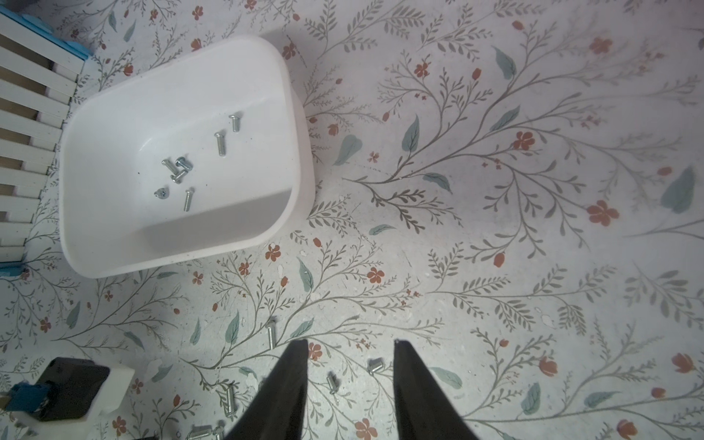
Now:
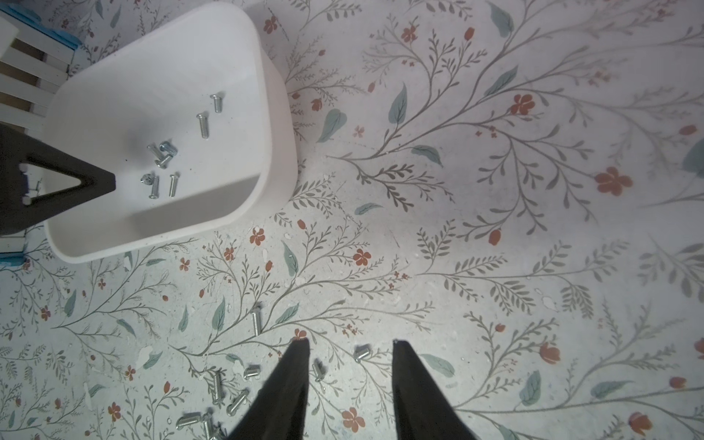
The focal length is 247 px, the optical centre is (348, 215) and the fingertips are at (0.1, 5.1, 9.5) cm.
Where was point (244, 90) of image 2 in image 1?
[263, 113]
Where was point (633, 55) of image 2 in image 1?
[619, 103]
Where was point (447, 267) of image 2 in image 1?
[456, 286]
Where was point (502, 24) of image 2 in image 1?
[506, 67]
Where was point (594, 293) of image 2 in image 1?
[587, 312]
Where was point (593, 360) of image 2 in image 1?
[585, 373]
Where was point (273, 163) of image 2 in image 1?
[300, 187]
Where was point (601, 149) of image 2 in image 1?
[592, 184]
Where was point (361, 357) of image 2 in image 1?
[375, 370]
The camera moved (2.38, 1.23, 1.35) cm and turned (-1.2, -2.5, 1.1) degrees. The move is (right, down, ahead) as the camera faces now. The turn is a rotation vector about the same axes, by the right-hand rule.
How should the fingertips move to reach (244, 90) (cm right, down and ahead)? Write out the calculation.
Same point in image 1: (263, 113)
Lens distortion: small
Corrected for the turn = (263, 113) rotated by (1.2, 2.5, -1.1) degrees = (272, 110)
Parallax in x = 272 − 244 = 28 px
Pixels from centre = 272 − 348 = -76 px
Depth = (focal length × move right − pixels from centre × move ahead) / parallax = (247 × 2.38 − (-76) × 1.35) / 28 = (587.86 − (-102.6)) / 28 = 690.46 / 28 = 24.7 cm
Right of the camera ≈ -10.5 cm
Down from the camera ≈ -11.7 cm
Offset = (right, down, depth) − fingertips = (-10.5, -11.7, 24.7) − (0.1, 5.1, 9.5) = (-10.6, -16.8, 15.2) cm
Is that point where the fingertips would close? no
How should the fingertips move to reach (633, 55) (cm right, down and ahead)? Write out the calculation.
Same point in image 1: (619, 103)
Lens distortion: small
Corrected for the turn = (619, 103) rotated by (1.2, 2.5, -1.1) degrees = (645, 85)
Parallax in y = 85 − 55 = 30 px
Pixels from centre = 85 − 215 = -130 px
Depth = (focal length × move down − pixels from centre × move ahead) / parallax = (247 × 1.23 − (-130) × 1.35) / 30 = (303.81 − (-175.5)) / 30 = 479.31 / 30 = 16.0 cm
Right of the camera ≈ 18.6 cm
Down from the camera ≈ -9.7 cm
Offset = (right, down, depth) − fingertips = (18.6, -9.7, 16.0) − (0.1, 5.1, 9.5) = (18.5, -14.8, 6.5) cm
Is that point where the fingertips would close? no
